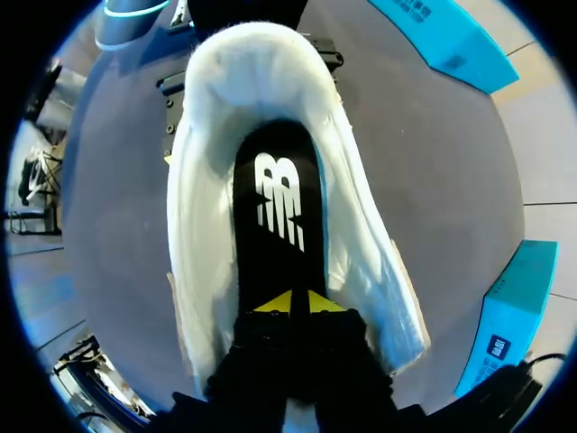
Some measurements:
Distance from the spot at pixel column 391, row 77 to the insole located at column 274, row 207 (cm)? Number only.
22.4
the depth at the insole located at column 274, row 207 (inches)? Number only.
4.5
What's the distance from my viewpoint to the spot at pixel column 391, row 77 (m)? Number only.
0.167
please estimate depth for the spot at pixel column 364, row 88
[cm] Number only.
16.1
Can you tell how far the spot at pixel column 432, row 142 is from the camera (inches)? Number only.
6.9
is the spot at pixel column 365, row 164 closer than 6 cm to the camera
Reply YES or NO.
NO.
